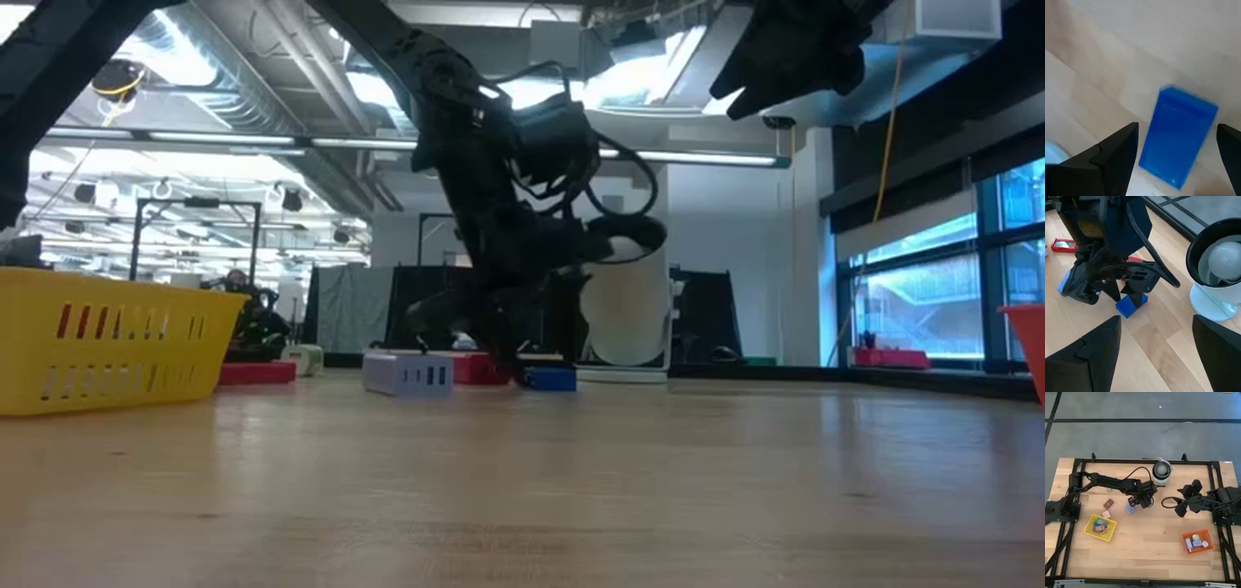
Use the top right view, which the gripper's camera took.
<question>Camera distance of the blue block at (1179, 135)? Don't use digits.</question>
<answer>ten centimetres</answer>
